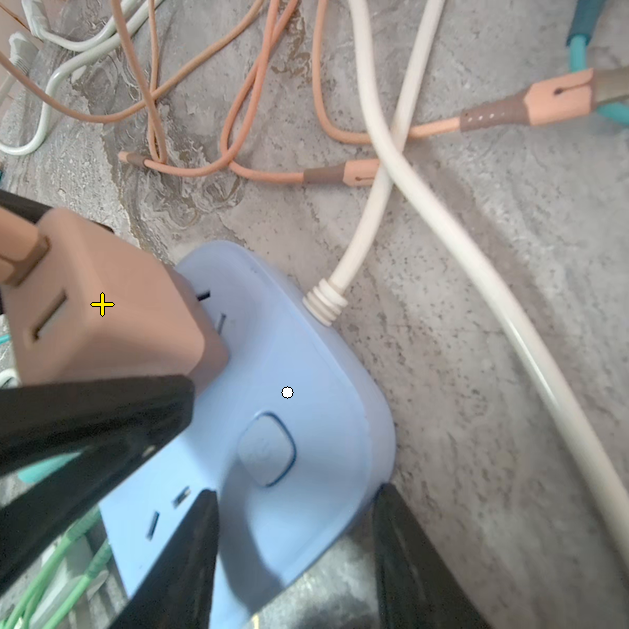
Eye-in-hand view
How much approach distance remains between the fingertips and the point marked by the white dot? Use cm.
1.4 centimeters.
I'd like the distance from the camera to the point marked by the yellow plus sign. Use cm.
7.0 centimeters.
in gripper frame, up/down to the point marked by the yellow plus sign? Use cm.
Up 5.6 centimeters.
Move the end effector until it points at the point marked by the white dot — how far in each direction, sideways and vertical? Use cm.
Right 0.1 centimeters, up 2.6 centimeters.
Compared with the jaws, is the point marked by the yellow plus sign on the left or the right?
Left.
